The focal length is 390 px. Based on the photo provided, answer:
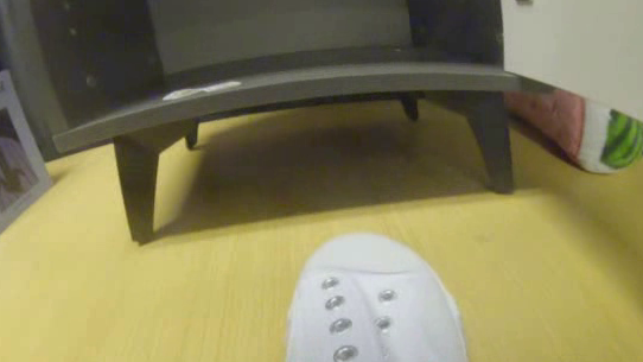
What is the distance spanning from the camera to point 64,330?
0.190m

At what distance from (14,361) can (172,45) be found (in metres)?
0.399

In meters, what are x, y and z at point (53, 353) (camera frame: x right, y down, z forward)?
(-0.163, 0.106, 0.171)

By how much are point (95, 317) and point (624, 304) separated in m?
0.338

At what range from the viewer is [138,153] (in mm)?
264

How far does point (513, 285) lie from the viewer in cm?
20.3

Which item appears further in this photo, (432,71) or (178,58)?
(178,58)

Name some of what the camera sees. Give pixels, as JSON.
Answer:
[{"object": "white shoe", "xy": [381, 354]}]

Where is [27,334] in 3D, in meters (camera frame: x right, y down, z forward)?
(-0.200, 0.101, 0.187)

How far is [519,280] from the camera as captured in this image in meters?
0.207

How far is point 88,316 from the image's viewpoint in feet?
0.660

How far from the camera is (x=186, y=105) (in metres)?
0.221

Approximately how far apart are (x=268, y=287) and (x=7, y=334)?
0.644 feet

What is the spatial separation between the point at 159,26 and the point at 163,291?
1.178 ft

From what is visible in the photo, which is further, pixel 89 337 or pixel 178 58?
pixel 178 58

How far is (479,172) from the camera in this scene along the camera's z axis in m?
0.347

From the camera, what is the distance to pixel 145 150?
0.267 meters
